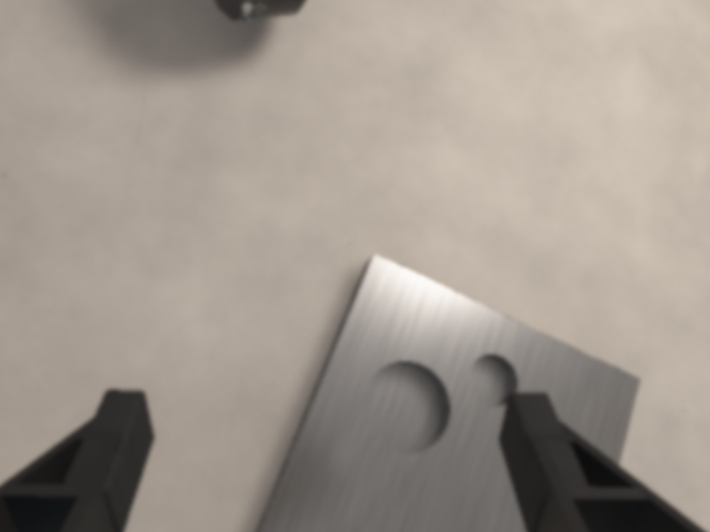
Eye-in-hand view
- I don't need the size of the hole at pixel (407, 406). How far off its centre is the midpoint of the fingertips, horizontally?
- 5.8 centimetres
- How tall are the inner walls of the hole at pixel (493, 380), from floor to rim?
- 0.9 centimetres
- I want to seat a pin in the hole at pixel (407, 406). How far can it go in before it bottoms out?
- 1.1 centimetres
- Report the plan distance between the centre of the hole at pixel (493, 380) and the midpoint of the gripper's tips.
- 9.8 centimetres
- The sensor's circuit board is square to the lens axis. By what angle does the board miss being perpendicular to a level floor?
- 69 degrees
